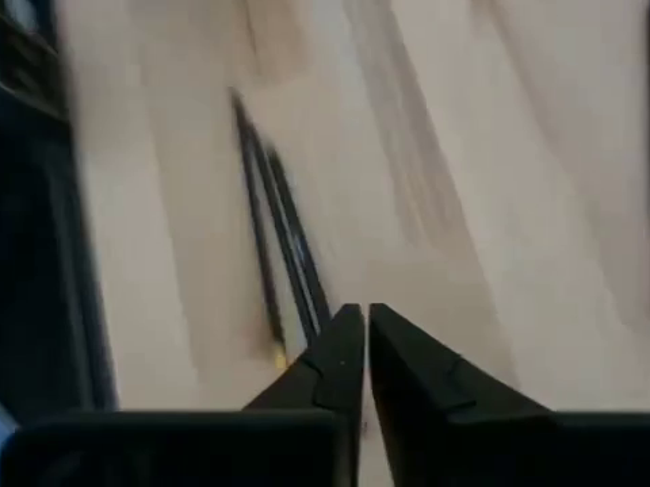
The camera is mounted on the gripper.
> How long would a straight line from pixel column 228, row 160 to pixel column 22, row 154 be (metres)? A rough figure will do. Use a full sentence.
The real-world distance between pixel column 228, row 160 and pixel column 22, row 154 is approximately 0.13 metres.
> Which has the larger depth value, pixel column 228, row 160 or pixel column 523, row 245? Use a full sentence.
Looking at pixel column 228, row 160 and pixel column 523, row 245, the one further back is pixel column 228, row 160.
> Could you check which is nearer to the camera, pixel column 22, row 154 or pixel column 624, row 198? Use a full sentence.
Comparing how far pixel column 22, row 154 and pixel column 624, row 198 are from the camera, the nearer is pixel column 624, row 198.
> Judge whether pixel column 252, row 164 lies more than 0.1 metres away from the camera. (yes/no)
yes
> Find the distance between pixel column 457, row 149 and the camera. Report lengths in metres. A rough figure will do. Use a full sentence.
Pixel column 457, row 149 has a depth from the camera of 0.21 metres.
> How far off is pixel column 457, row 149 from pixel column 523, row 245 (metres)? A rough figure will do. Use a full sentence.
Going straight from pixel column 523, row 245 to pixel column 457, row 149 covers 0.05 metres.
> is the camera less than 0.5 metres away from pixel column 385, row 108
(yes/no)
yes
